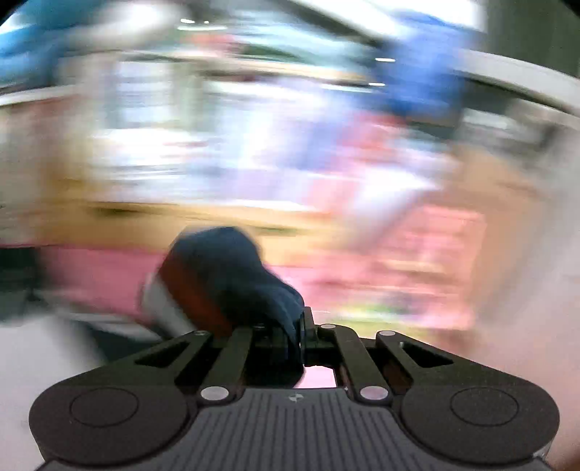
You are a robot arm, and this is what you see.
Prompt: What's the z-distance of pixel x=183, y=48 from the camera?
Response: 290 millimetres

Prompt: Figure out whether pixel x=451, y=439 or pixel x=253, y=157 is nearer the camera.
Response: pixel x=451, y=439

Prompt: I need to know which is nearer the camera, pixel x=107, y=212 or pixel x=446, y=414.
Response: pixel x=446, y=414

